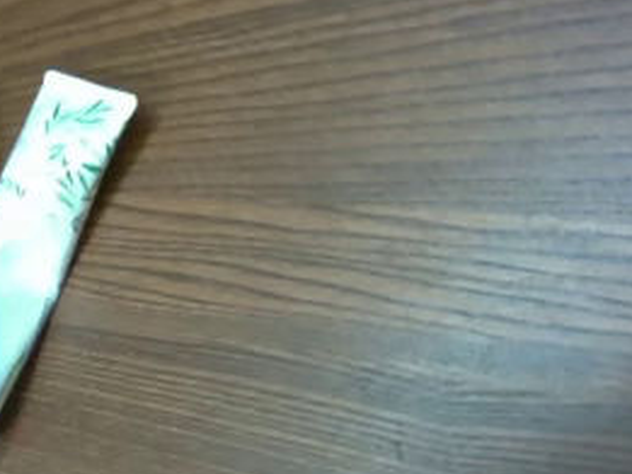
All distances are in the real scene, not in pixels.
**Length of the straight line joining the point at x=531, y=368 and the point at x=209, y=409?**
148 mm

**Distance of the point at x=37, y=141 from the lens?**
388 mm

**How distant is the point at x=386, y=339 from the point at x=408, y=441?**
46 mm

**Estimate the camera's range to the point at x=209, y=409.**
380 mm

